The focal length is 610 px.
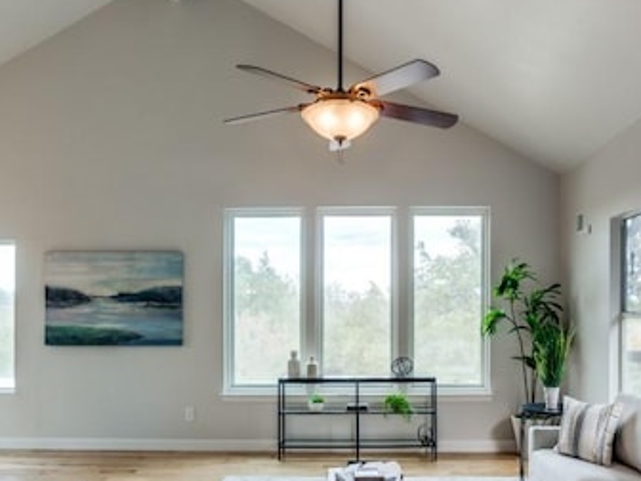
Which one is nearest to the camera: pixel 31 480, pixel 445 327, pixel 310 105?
pixel 310 105

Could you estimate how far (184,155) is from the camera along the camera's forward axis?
241 inches

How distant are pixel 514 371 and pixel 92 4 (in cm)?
529

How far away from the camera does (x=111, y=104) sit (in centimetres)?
622

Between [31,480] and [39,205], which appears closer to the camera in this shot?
[31,480]

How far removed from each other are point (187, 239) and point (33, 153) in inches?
67.2

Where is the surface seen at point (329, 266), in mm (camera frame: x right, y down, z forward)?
(94, 271, 5983)

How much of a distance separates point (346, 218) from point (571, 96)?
2.39 meters

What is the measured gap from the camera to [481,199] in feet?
19.3

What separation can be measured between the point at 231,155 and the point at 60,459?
3.24 meters

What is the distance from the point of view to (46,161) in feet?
20.4

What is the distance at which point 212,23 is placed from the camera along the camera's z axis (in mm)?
6214

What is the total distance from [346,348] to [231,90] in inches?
106

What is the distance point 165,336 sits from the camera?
233 inches

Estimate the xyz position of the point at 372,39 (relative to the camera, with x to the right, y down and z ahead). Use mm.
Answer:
(452, -1644, 5279)

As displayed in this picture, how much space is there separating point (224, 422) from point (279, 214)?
2.09 metres

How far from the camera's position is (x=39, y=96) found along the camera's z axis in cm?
628

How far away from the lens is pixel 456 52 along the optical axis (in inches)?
181

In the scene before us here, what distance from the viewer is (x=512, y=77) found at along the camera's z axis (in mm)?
4536

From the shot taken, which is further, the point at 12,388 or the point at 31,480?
the point at 12,388

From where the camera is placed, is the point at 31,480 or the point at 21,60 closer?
the point at 31,480

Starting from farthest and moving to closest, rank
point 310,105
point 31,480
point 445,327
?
point 445,327 → point 31,480 → point 310,105

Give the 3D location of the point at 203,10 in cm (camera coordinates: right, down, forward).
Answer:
(-110, -216, 623)
